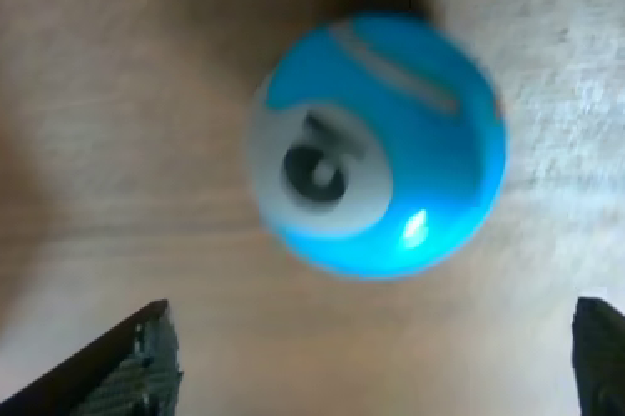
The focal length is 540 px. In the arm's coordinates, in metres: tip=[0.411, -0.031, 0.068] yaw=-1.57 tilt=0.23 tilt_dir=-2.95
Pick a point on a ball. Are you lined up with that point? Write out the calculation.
Ball: at (378, 146)
Where the gripper would land: (357, 249)
Error right in the picture ≈ 0.004 m
Error up in the picture ≈ 0.021 m
Picture right, in the arm's axes = (cos(yaw), sin(yaw)) = (cos(-1.57), sin(-1.57)) = (0.001, -1.000)
Picture up, in the arm's axes = (-sin(yaw), cos(yaw)) = (1.000, 0.001)
Move = error right × picture right + error up × picture up = 0.004 × (0.001, -1.000) + 0.021 × (1.000, 0.001) = (0.021, -0.004) m
New position = tip + move = (0.411, -0.031) + (0.021, -0.004) = (0.432, -0.035) m
Length of the move = √(0.021² + (-0.004)²) = 0.021 m
Lined up (within 0.02 m)? 0.021 ≥ 0.02, so no
